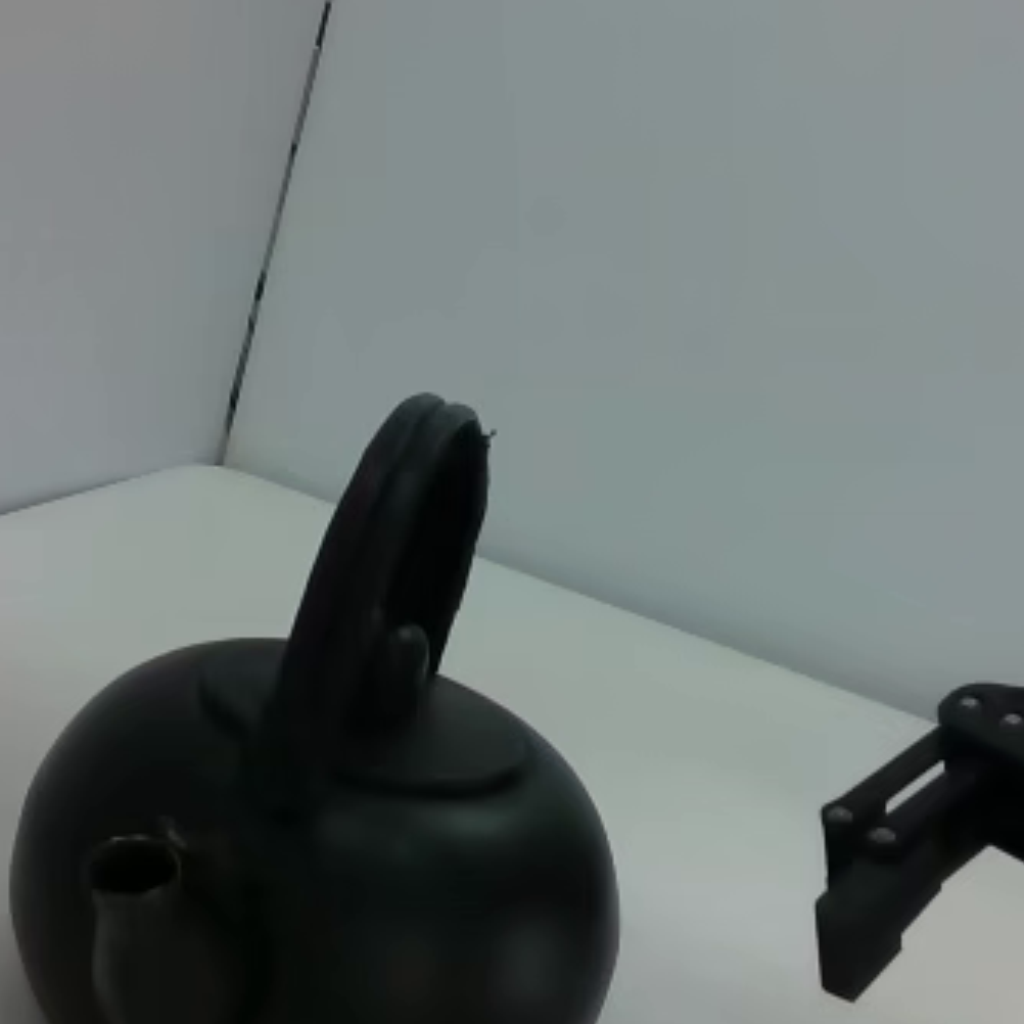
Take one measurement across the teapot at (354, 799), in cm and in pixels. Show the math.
Actual span ≈ 12.3 cm
Opposite edges: (11, 902), (546, 742)
Span in the image = √((546 - 11)² + (902 - 742)²) = 558 px
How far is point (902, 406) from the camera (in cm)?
79.4
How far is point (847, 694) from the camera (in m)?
0.81
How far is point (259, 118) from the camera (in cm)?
83.2
